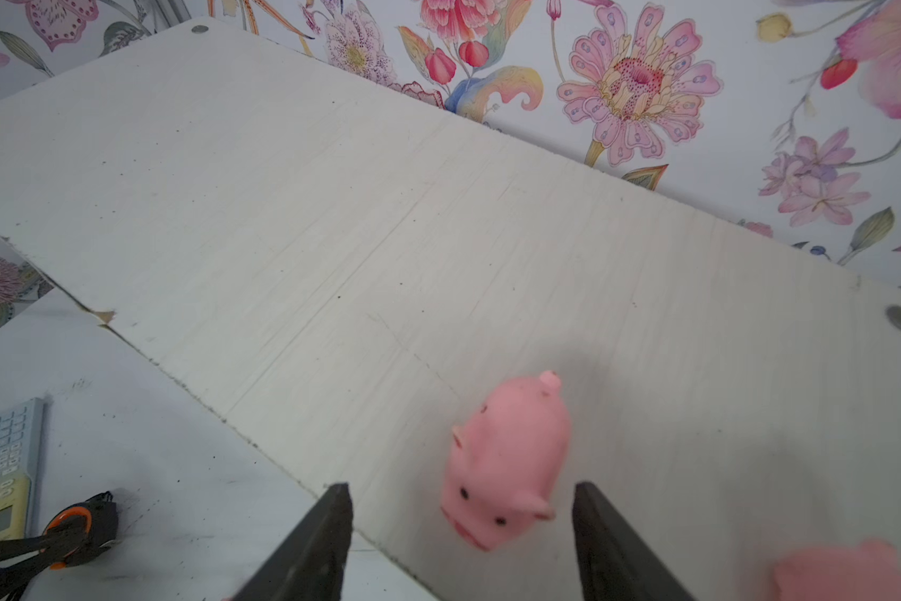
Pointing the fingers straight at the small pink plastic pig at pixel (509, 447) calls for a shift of 15 mm right and 9 mm up.
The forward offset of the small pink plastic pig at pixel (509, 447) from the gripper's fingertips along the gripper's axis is 9 mm.
